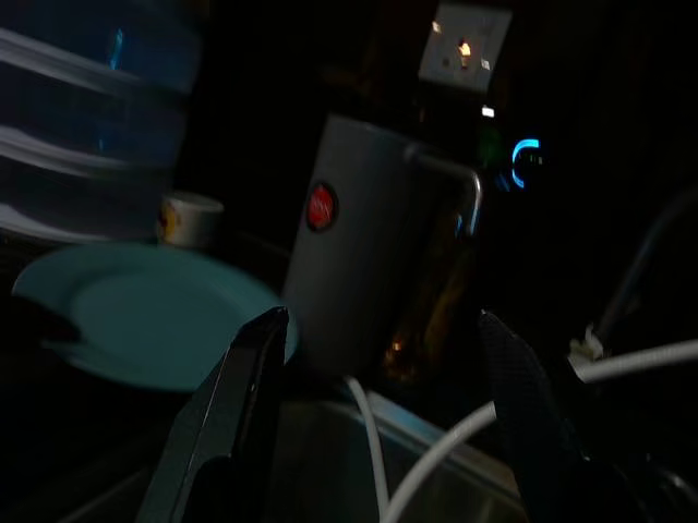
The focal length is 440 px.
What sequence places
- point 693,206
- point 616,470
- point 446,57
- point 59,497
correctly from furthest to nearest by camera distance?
1. point 446,57
2. point 693,206
3. point 59,497
4. point 616,470

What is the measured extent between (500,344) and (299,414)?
33.9 centimetres

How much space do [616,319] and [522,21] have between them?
1.032ft

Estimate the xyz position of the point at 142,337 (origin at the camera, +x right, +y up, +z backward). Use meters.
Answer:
(-0.167, -0.067, -0.356)

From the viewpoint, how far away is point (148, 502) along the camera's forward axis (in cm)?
6.0

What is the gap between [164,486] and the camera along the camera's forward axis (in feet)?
0.205

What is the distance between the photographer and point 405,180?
385 millimetres

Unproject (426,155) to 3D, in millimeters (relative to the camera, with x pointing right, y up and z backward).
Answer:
(67, 84, -374)

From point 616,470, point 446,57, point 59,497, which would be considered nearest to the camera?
point 616,470

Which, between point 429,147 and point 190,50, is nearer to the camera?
point 429,147

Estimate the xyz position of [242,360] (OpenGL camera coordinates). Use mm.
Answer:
(-20, -20, -83)

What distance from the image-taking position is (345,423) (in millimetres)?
407

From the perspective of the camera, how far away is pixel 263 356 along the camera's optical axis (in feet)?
0.278

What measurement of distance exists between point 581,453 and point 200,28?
0.670 m

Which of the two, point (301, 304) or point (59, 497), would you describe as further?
point (301, 304)

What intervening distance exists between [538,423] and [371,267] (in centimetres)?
33.0

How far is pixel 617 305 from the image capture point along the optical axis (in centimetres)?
36.3

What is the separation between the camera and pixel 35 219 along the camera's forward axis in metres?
0.510

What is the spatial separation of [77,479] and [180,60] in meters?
0.512

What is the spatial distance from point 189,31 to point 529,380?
0.630 metres

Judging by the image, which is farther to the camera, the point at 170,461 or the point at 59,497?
the point at 59,497

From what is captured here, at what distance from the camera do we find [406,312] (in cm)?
44.2

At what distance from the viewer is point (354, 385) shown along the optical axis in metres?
0.429
